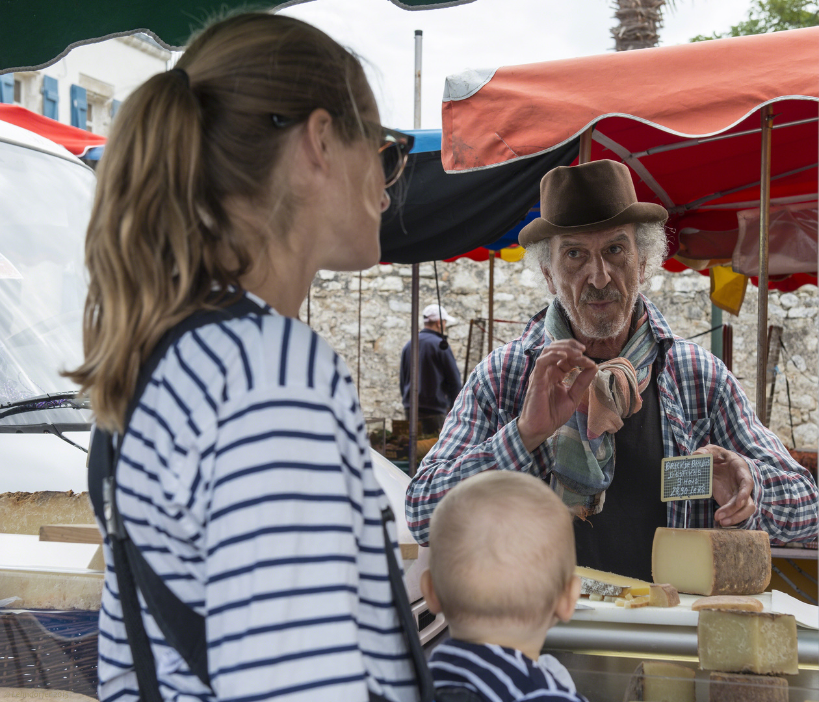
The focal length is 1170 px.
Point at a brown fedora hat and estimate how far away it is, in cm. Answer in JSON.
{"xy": [588, 201], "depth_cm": 201.1}
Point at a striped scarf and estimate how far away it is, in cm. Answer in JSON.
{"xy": [597, 415], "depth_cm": 187.0}
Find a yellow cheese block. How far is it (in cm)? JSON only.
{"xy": [712, 560], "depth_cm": 168.5}
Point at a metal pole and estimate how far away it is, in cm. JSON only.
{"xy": [413, 295], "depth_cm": 390.6}
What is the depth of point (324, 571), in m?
1.082
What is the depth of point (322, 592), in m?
1.080
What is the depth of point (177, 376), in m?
1.112
